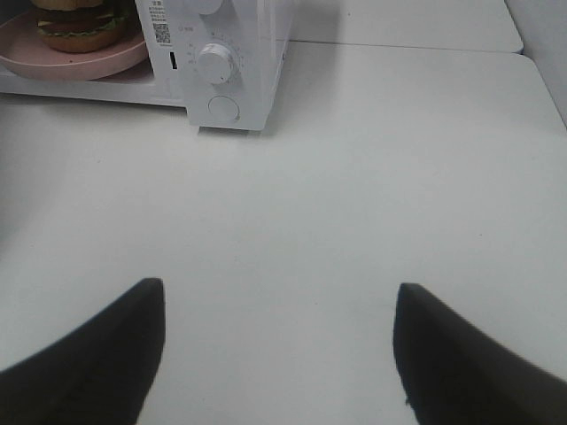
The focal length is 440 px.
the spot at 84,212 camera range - 45.8 cm
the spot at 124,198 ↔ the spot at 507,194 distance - 40.0 cm
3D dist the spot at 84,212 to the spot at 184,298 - 15.3 cm
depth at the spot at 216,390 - 34.4 cm
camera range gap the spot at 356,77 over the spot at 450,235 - 17.0 cm
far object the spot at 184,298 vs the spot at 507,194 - the spot at 507,194
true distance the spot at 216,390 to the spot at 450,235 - 25.8 cm
